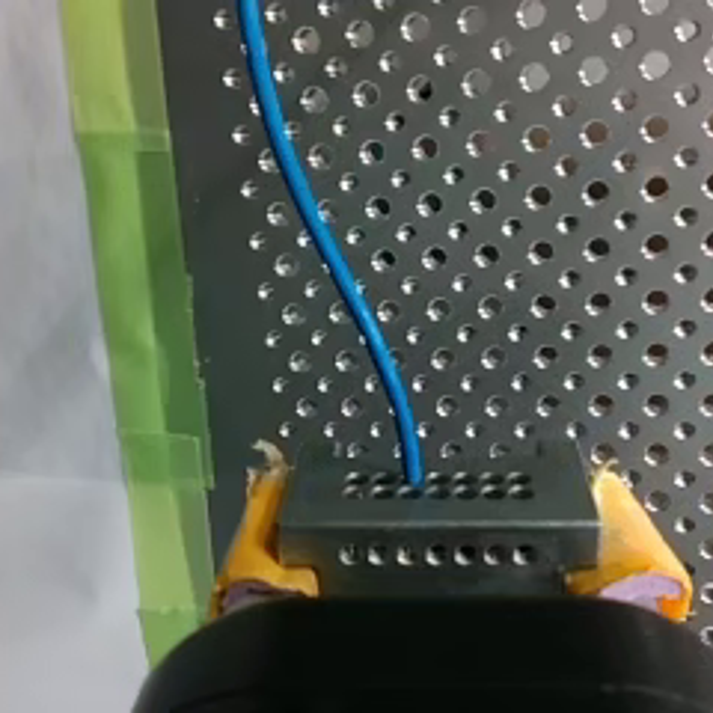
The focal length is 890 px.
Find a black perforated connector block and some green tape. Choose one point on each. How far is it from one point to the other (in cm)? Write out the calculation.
Black perforated connector block: at (482, 533), depth ≈ 11.9 cm
Green tape: at (179, 560), depth ≈ 41.4 cm
Difference in the image plane ≈ 13.5 cm
Depth difference = 41.4 − 11.9 = 29.5 cm
Distance = √(difference in the image plane² + depth difference²) = √(13.5² + 29.5²) = 32.4 cm
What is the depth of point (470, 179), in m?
0.32
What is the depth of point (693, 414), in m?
0.33
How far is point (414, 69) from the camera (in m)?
0.31
